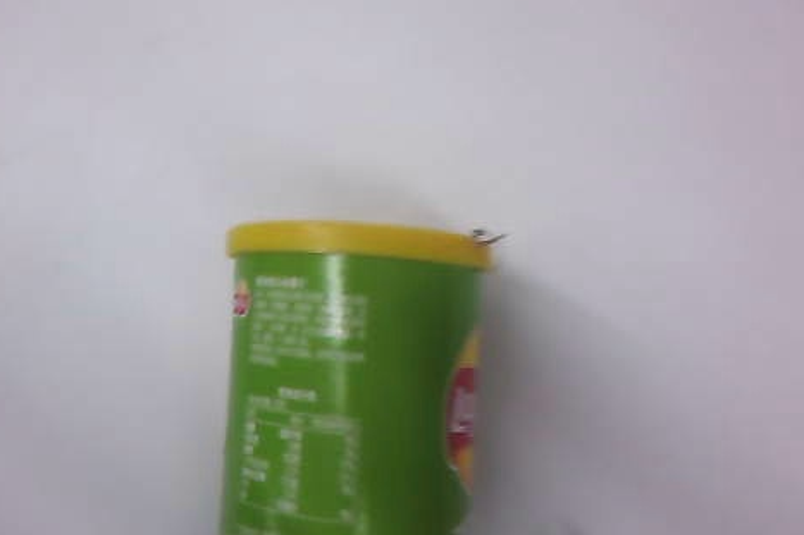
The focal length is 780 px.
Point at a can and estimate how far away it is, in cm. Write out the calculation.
Pixel: (355, 317)
Opposite edges: (227, 452), (471, 463)
Span in pixels = √((471 − 227)² + (463 − 452)²) = 244 px
Real span ≈ 6.0 cm
Depth = focal length × real span ÷ span in pixels = 780 × 6.0 ÷ 244 = 19.2 cm
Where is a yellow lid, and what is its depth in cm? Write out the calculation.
Pixel: (276, 236)
Opposite edges: (228, 235), (489, 249)
Span in pixels = √((489 − 228)² + (249 − 235)²) = 261 px
Real span ≈ 6.7 cm
Depth = focal length × real span ÷ span in pixels = 780 × 6.7 ÷ 261 = 20.0 cm
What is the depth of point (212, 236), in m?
0.263
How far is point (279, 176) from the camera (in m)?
0.262
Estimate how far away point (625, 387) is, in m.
0.235
